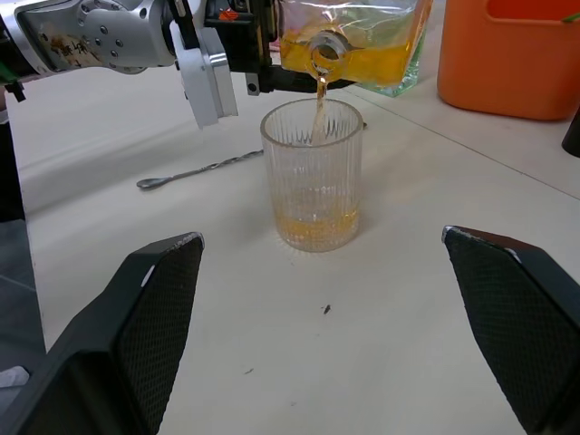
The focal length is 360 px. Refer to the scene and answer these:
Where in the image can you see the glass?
(314, 171)

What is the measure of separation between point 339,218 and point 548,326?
0.199 meters

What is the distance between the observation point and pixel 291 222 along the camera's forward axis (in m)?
0.260

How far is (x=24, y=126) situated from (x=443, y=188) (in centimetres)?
53.0

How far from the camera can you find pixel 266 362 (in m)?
0.214

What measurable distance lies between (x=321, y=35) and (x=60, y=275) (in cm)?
26.3

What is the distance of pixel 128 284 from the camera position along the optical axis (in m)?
0.068

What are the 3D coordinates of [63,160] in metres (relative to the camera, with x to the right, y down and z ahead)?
(-0.259, -0.063, 0.402)

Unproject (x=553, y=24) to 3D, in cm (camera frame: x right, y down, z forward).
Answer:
(23.2, -16.8, 30.7)

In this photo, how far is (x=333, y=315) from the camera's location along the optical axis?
23.5 centimetres

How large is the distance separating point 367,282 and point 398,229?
59 mm

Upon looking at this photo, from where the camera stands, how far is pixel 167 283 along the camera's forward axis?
76 millimetres

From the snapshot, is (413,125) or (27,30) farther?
(413,125)

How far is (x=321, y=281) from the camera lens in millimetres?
257

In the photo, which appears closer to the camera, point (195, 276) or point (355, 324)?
point (195, 276)

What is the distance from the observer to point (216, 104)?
0.705 ft

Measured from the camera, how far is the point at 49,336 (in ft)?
0.779

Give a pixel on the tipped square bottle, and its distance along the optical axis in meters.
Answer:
(355,41), 0.223 meters

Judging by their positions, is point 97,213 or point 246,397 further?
point 97,213
